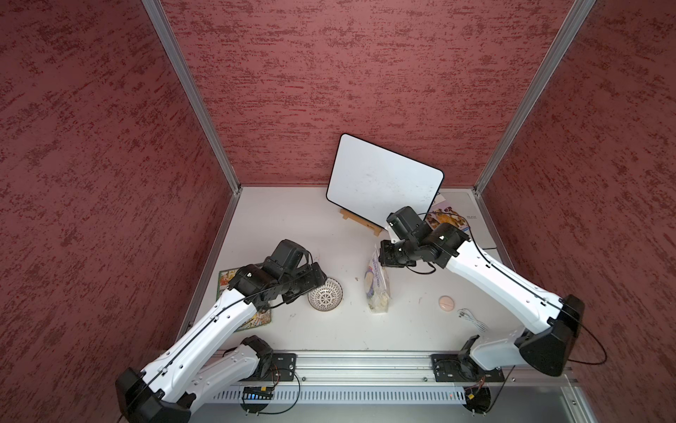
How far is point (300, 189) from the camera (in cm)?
124.6
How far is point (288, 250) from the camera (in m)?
0.562
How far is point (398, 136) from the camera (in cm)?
105.6
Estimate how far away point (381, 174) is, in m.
0.982
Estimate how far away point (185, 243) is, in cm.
88.8
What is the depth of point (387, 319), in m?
0.852
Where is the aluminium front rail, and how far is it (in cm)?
(337, 362), 77.4 cm
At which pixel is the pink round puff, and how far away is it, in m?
(446, 303), 0.865 m
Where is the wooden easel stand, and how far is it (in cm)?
(346, 215), 107.3 cm
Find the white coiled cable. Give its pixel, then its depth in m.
(466, 313), 0.843 m
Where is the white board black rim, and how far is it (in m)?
(373, 182), 0.977 m
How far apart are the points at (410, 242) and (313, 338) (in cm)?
46.9
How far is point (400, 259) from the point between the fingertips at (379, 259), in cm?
12.8
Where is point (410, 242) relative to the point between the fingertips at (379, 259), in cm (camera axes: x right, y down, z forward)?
5.1, -7.0, -16.2
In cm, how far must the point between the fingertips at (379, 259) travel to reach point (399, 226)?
20.6
